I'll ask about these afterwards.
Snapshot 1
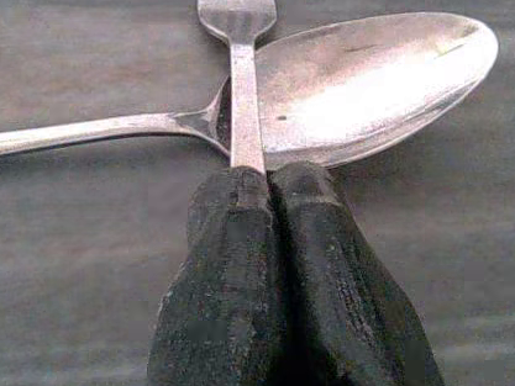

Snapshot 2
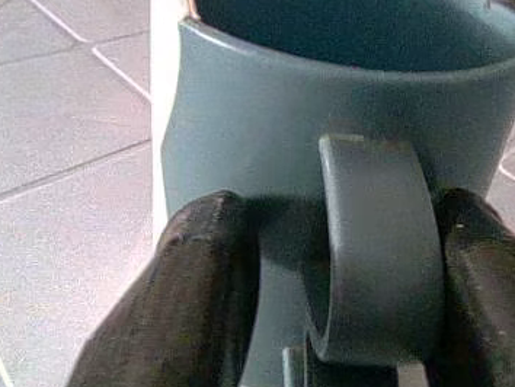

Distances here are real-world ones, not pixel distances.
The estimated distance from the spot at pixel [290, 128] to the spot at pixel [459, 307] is 39 mm.
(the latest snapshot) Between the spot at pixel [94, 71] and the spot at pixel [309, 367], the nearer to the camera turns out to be the spot at pixel [309, 367].
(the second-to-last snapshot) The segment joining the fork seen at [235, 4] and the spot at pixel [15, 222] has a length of 99 mm.
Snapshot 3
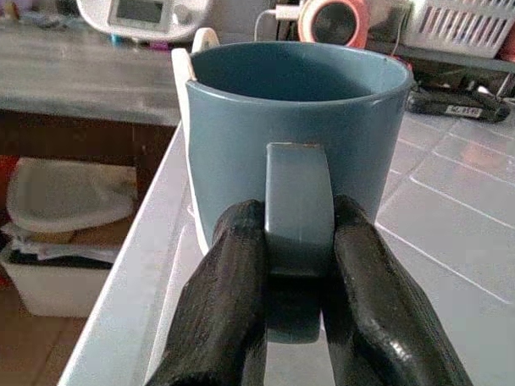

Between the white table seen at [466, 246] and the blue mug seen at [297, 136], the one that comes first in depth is the blue mug.
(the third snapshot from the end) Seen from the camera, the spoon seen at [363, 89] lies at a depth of 139 mm.
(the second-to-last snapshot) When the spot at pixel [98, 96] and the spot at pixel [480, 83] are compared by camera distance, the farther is the spot at pixel [98, 96].
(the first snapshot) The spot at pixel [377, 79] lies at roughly 141 mm from the camera.
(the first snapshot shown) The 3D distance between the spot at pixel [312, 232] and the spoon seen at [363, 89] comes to 84 mm.
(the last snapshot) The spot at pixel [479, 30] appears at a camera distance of 685 mm.
